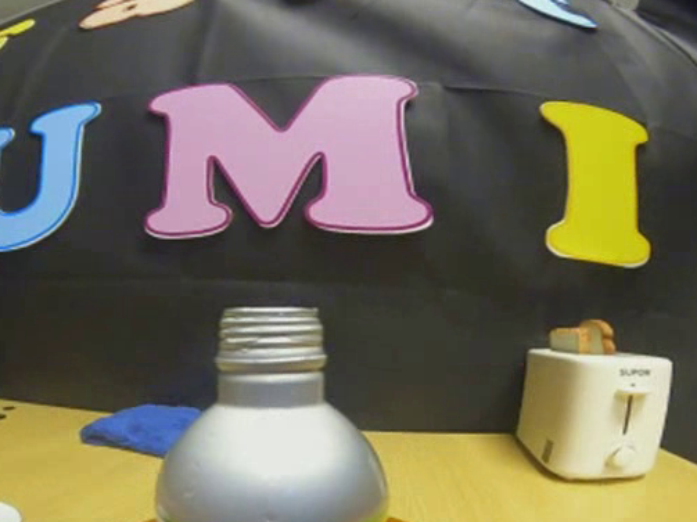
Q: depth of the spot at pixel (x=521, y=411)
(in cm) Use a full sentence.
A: Measured from the camera, the spot at pixel (x=521, y=411) is 54.6 centimetres away.
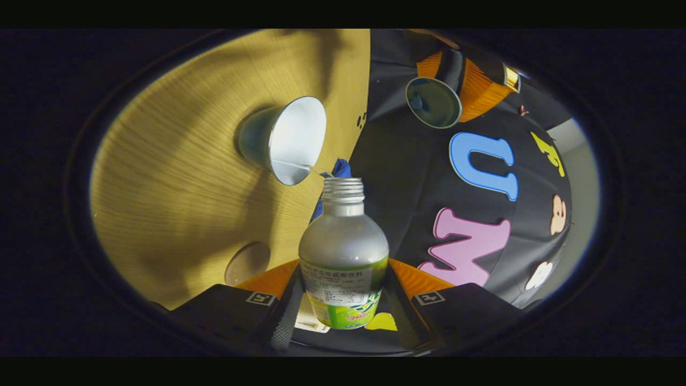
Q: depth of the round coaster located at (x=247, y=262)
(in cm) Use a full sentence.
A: Measured from the camera, the round coaster located at (x=247, y=262) is 16.3 centimetres away.
